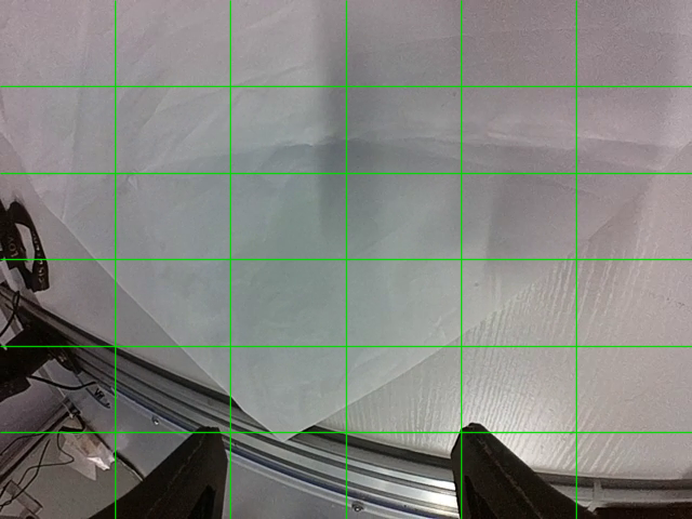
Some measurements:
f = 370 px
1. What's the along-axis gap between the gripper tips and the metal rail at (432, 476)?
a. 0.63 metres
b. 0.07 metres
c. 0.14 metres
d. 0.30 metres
b
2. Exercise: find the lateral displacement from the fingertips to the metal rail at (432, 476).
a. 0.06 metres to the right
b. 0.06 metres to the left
a
